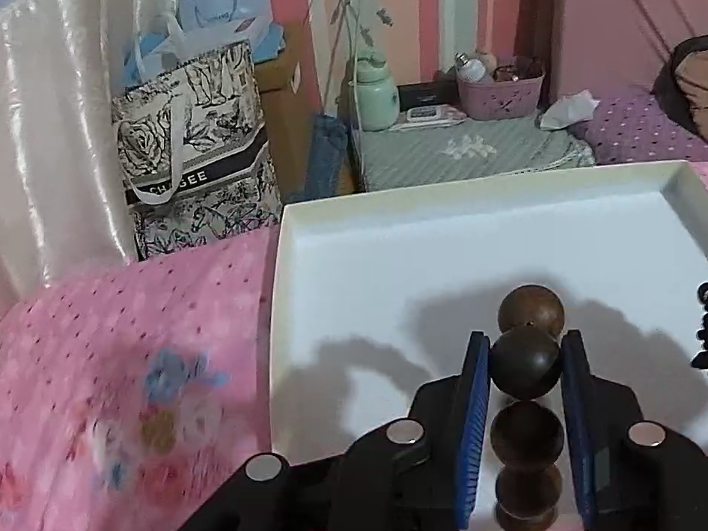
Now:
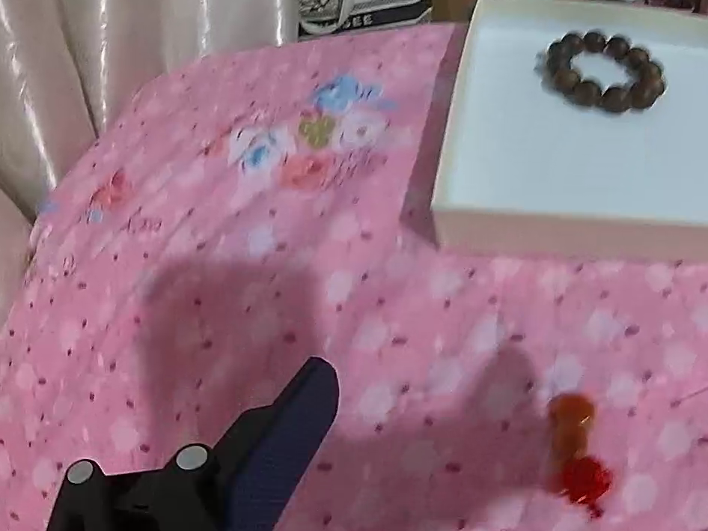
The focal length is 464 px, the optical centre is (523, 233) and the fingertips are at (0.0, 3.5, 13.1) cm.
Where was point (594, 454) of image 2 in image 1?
out of view
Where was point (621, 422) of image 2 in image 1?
out of view
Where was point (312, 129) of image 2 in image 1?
[155, 429]
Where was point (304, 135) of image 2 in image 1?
[149, 440]
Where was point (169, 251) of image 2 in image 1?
out of view
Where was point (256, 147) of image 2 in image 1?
[112, 462]
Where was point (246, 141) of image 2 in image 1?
[102, 440]
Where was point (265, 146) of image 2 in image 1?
[119, 464]
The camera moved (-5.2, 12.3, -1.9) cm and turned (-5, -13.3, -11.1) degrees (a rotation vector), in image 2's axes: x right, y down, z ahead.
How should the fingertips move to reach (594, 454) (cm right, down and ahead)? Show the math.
In image 1: out of view, so can't triangulate
Depth by eye ~ 16.7 cm
Right of the camera ~ 2.8 cm
Down from the camera ~ 8.8 cm
From the fingertips = (right, down, depth) - fingertips = (2.8, 8.8, 16.7) - (0.0, 3.5, 13.1) = (2.8, 5.3, 3.6) cm
Between the fingers? no
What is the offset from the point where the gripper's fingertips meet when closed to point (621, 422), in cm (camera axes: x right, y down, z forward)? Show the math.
In image 1: out of view, so can't triangulate
Depth by eye ~ 17.6 cm
Right of the camera ~ 4.0 cm
Down from the camera ~ 7.8 cm
From the fingertips = (right, down, depth) - fingertips = (4.0, 7.8, 17.6) - (0.0, 3.5, 13.1) = (4.0, 4.3, 4.5) cm
Between the fingers? no
